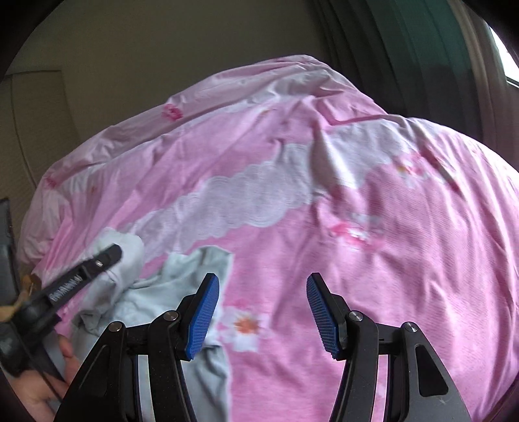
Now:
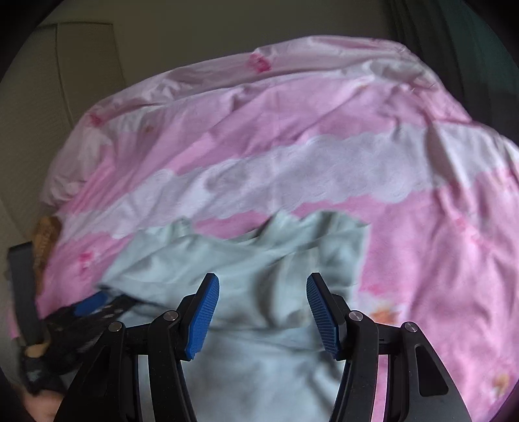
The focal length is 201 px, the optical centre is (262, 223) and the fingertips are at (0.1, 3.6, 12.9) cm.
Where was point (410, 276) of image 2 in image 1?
[272, 289]
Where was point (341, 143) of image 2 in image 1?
[229, 181]
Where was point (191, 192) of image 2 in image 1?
[126, 243]
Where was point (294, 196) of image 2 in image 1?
[190, 237]
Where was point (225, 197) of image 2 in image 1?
[149, 245]
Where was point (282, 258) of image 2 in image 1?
[176, 287]
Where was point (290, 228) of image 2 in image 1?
[179, 264]
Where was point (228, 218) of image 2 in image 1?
[150, 261]
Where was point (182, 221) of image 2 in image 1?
[122, 268]
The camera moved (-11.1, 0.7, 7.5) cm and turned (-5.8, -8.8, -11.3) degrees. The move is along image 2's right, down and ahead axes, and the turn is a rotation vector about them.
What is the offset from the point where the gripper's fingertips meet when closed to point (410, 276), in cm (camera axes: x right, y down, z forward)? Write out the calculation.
Match in image 1: (272, 289)
Lens distortion: too large to triangulate
Estimated depth ≈ 15.0 cm
Right of the camera ≈ 14.3 cm
Down from the camera ≈ 5.1 cm
Offset = (right, down, depth) - fingertips = (14.3, 5.1, 15.0) - (0.1, 3.6, 12.9) = (14.2, 1.5, 2.1) cm
Would the fingertips close on that exact spot? no
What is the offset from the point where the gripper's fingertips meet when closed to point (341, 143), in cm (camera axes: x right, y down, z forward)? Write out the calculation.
Match in image 1: (229, 181)
Lens distortion: too large to triangulate
Estimated depth ≈ 28.0 cm
Right of the camera ≈ 12.4 cm
Down from the camera ≈ -12.5 cm
Offset = (right, down, depth) - fingertips = (12.4, -12.5, 28.0) - (0.1, 3.6, 12.9) = (12.3, -16.1, 15.1) cm
Would the fingertips close on that exact spot? no
